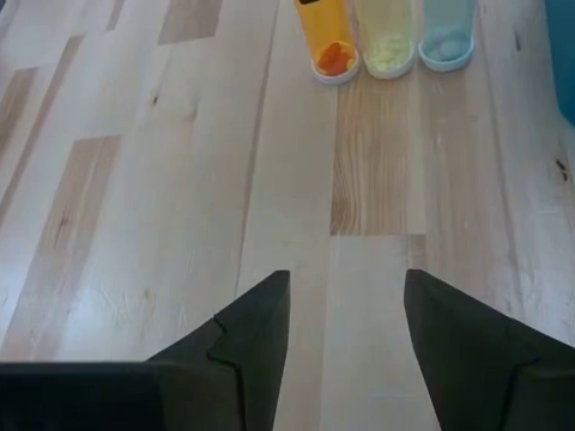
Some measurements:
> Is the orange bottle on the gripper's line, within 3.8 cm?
No
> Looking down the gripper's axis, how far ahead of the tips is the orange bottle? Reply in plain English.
It's 11.1 cm.
